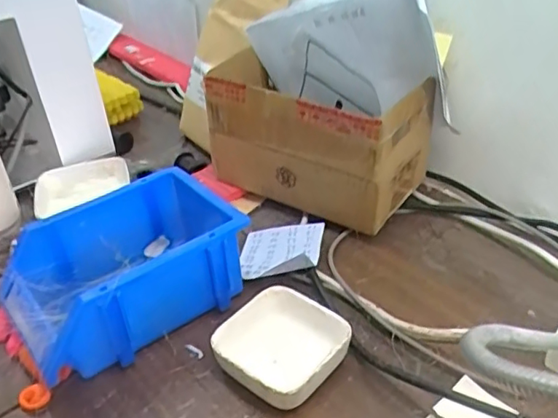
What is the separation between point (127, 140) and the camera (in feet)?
2.55

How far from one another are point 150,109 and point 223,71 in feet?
0.89

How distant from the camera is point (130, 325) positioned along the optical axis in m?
0.42

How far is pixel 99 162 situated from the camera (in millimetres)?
661

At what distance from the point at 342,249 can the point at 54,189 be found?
0.35 meters

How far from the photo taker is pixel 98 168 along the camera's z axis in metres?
0.67

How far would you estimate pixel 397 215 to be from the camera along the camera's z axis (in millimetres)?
575

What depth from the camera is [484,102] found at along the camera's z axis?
1.821ft

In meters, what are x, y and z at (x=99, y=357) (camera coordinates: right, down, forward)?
(-0.133, 0.110, 0.423)

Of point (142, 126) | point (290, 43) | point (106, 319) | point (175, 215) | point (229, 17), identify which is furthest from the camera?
point (142, 126)

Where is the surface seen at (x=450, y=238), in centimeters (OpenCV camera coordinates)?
(16.7, 2.9, 55.8)

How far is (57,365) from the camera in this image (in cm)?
40.0

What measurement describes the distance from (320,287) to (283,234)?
0.252 ft

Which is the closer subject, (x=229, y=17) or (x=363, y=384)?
(x=363, y=384)

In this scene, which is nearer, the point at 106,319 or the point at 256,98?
the point at 106,319

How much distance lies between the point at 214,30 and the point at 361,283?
39.2cm

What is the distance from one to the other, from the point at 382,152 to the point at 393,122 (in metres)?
0.03

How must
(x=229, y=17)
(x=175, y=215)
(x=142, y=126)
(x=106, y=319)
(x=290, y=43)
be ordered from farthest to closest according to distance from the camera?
1. (x=142, y=126)
2. (x=229, y=17)
3. (x=290, y=43)
4. (x=175, y=215)
5. (x=106, y=319)

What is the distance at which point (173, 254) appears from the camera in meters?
0.42

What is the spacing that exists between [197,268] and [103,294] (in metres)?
0.08

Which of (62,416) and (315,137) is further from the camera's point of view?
(315,137)

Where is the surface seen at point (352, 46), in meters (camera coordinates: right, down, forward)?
(0.070, -0.154, 0.541)

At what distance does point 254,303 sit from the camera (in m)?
0.46
